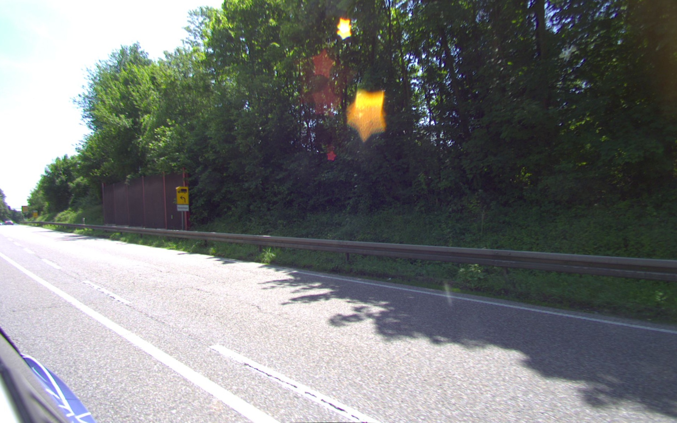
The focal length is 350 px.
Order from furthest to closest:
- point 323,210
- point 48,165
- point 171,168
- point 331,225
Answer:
point 48,165, point 171,168, point 323,210, point 331,225

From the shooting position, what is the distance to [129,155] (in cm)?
3008

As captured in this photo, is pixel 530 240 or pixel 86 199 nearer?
pixel 530 240

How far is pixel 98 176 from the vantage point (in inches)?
1497

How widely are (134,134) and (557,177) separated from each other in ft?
103

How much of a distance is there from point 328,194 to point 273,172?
14.7 ft

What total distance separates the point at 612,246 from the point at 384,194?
24.3ft

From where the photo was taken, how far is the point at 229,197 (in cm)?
2086

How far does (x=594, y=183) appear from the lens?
30.4 feet

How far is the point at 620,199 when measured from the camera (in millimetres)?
9342

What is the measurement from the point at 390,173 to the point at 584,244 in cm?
650

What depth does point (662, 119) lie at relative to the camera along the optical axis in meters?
8.25

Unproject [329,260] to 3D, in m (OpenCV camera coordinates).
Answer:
(-0.10, 1.36, 9.83)

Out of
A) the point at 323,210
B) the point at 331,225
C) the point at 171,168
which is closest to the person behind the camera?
the point at 331,225

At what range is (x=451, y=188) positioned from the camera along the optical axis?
1330cm

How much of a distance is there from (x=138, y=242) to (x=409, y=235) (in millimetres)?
15444

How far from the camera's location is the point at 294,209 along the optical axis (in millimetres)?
15956

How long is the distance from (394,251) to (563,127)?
20.7ft

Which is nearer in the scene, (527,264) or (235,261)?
(527,264)

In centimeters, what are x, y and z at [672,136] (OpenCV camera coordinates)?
(862, -182, 894)

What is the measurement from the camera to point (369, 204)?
1345 cm

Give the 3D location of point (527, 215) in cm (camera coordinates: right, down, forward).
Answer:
(561, 14, 1016)

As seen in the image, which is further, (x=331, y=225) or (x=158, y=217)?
(x=158, y=217)
